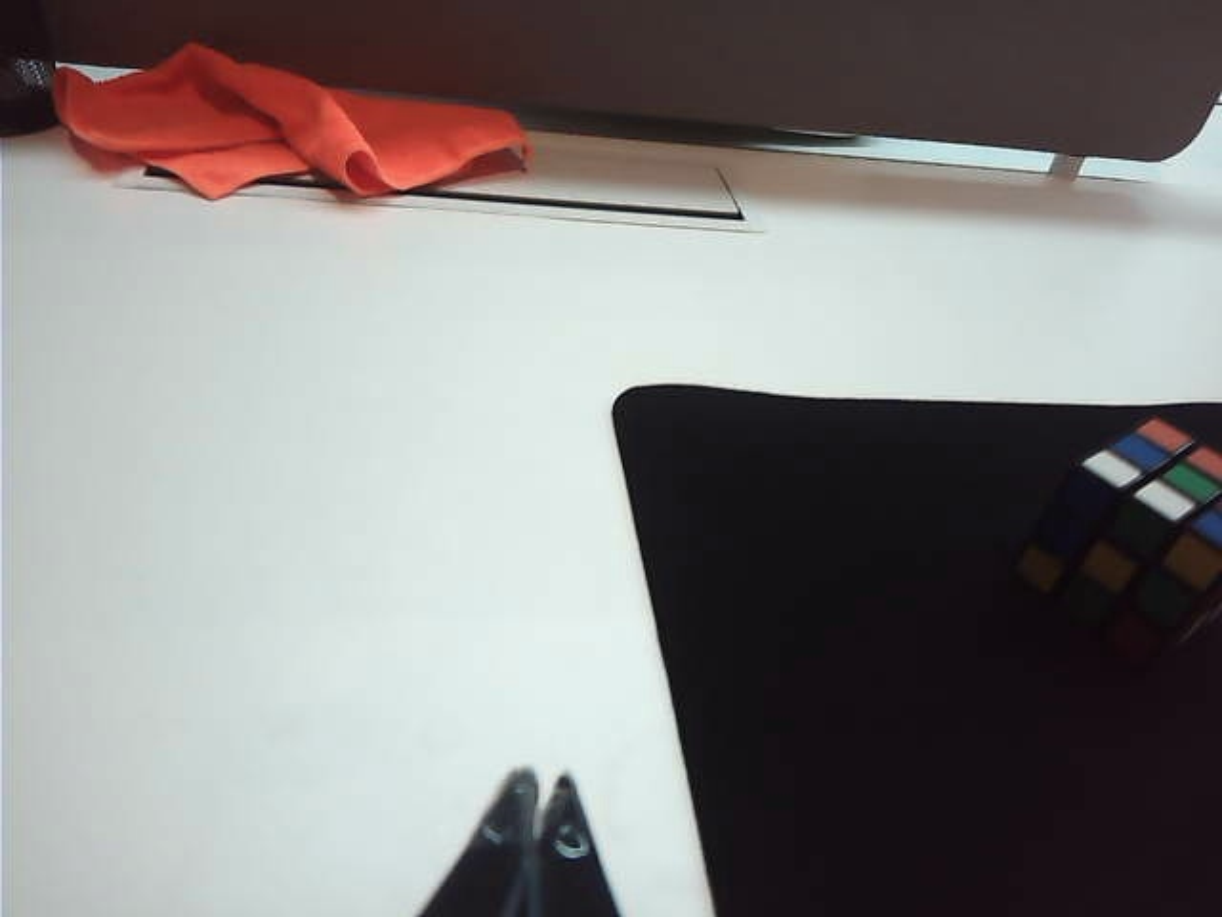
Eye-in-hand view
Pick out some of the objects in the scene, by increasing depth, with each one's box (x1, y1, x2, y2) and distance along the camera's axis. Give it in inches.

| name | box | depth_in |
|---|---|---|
| black mat | [615, 386, 1222, 917] | 10.9 |
| rubik's cube | [1018, 418, 1222, 663] | 11.7 |
| black mesh object | [0, 0, 57, 136] | 20.6 |
| orange cloth | [53, 44, 527, 199] | 22.3 |

